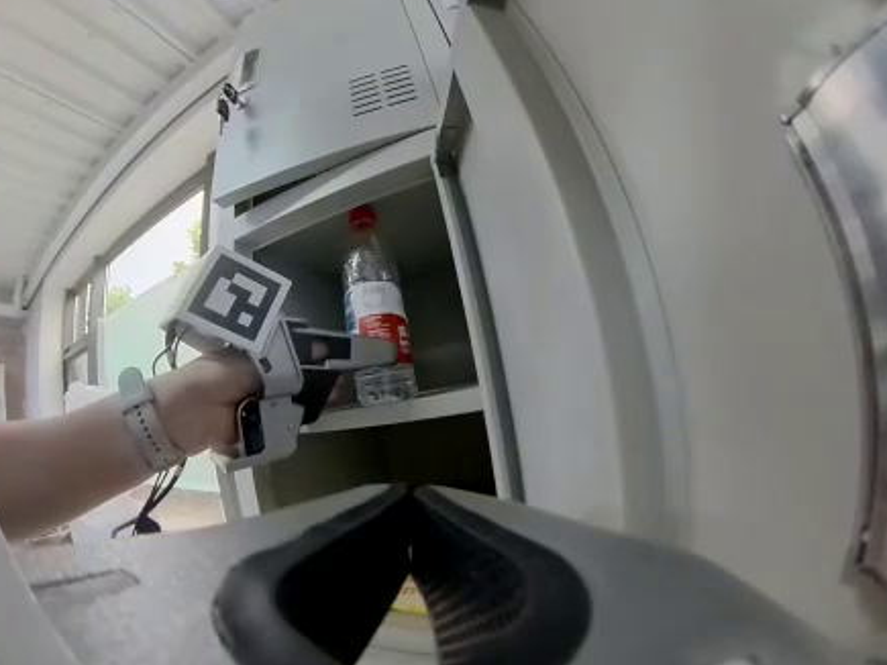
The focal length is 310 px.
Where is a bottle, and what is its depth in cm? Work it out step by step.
Position in the image: (372, 296)
Edges: (346, 309), (400, 300)
Span in the image = √((400 - 346)² + (309 - 300)²) = 55 px
True span ≈ 5.7 cm
Distance from the camera = focal length × true span / span in the image = 310 × 5.7 / 55 = 32.1 cm
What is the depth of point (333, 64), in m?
0.29
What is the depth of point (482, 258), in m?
0.23
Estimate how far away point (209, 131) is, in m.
1.29
